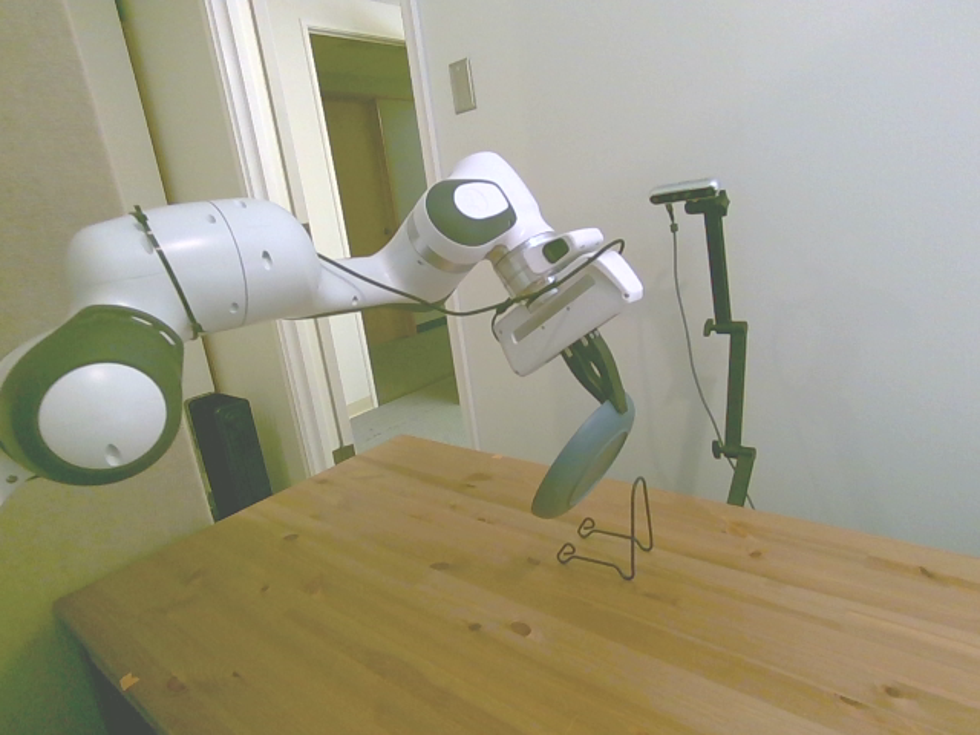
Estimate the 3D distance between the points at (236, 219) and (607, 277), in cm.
36.6
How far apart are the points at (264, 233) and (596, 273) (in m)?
0.339
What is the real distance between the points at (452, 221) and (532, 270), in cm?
11.1
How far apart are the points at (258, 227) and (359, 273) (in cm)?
18.9
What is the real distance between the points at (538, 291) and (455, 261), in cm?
11.1
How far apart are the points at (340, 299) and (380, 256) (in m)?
0.089
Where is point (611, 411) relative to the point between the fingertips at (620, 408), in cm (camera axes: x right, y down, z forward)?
-1.2, 0.3, -0.4
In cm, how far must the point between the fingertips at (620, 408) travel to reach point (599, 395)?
2.9
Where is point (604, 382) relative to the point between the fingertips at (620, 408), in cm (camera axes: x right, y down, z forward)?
-2.1, -3.0, -0.8
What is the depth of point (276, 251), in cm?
49.8
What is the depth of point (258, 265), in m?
0.488
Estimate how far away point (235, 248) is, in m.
0.476
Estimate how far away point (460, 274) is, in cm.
68.3
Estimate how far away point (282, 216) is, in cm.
51.6
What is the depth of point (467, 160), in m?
0.696
